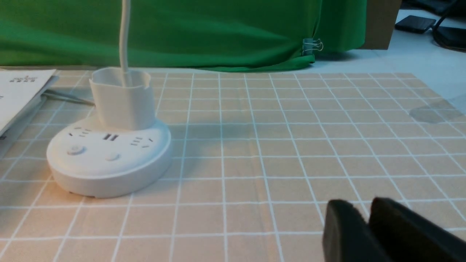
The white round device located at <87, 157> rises 35 mm from the table.
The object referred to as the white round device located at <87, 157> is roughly 130 mm long.
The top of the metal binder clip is 53 mm above the table.
